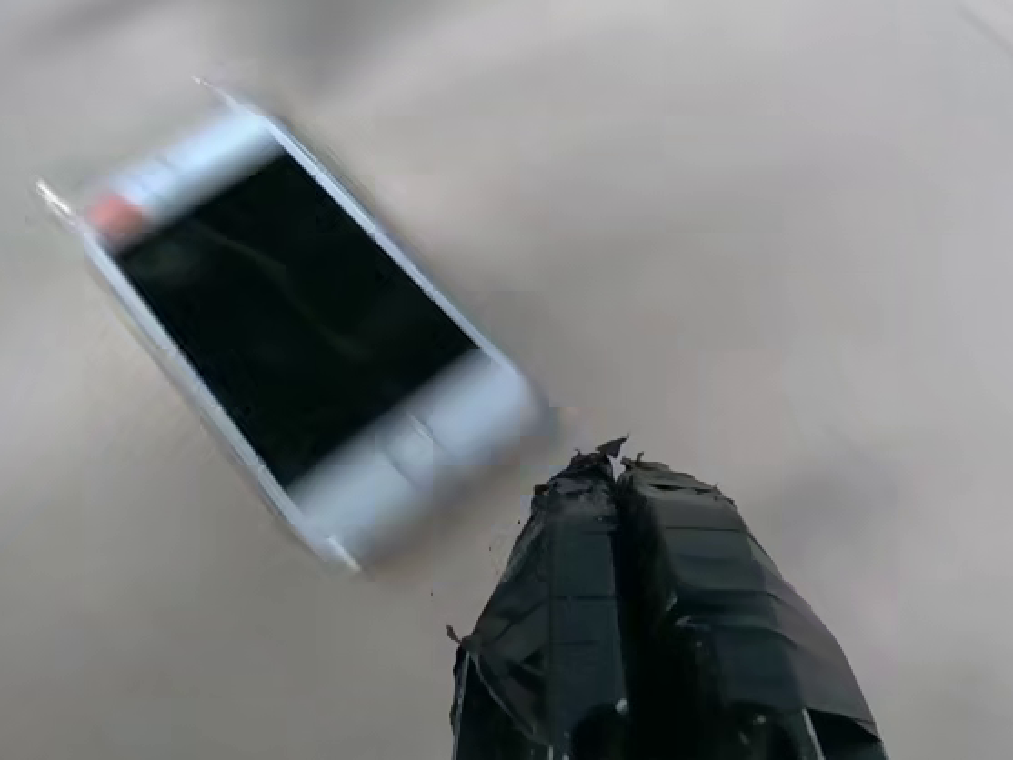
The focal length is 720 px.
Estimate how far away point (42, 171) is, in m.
0.183
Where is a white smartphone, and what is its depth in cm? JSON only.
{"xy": [353, 390], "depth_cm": 16.0}
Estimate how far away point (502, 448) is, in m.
0.155
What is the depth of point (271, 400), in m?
0.159
